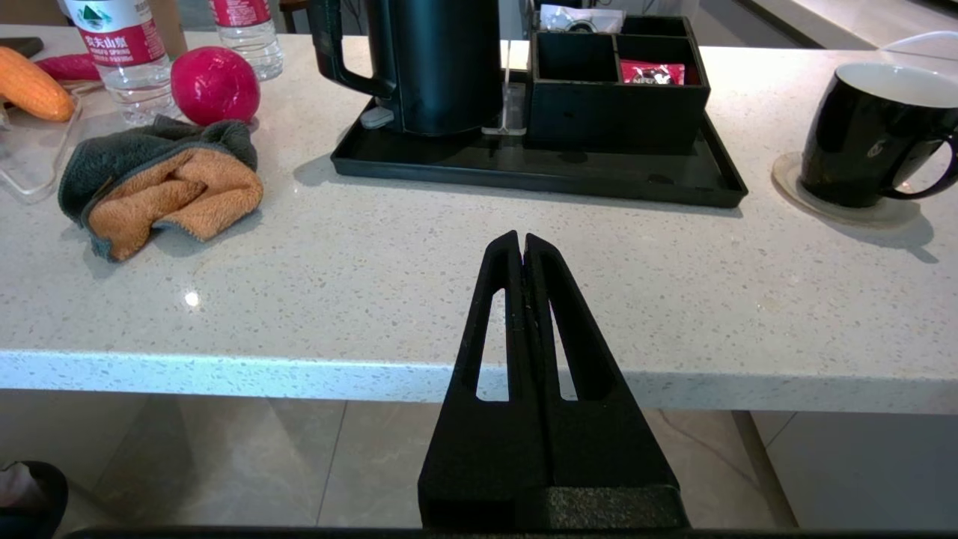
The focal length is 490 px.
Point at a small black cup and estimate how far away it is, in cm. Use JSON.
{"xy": [886, 117], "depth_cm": 35.5}
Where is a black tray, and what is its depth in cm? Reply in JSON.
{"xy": [690, 177], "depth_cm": 44.5}
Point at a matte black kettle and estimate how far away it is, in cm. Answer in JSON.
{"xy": [434, 84], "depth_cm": 44.7}
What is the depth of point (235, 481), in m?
1.11
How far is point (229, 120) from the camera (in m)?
0.43
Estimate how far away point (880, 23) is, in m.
0.79
